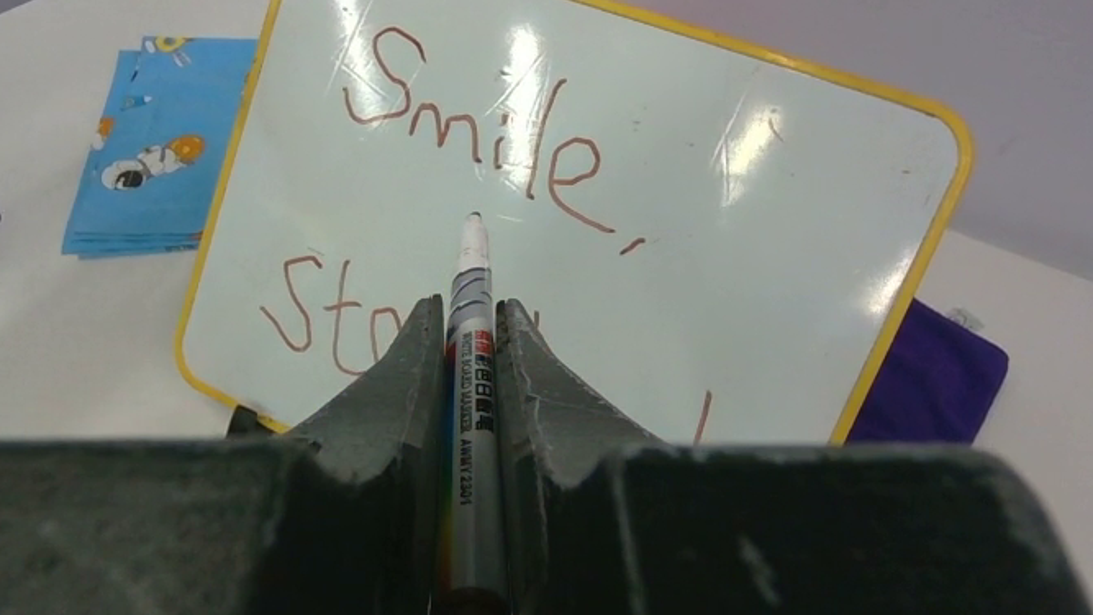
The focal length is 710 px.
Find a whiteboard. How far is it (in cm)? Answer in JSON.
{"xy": [712, 187], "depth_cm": 32.7}
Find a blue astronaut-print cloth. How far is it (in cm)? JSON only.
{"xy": [148, 181], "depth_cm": 57.0}
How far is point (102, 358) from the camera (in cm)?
45.7
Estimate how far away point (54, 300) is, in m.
0.49
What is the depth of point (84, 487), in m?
0.03
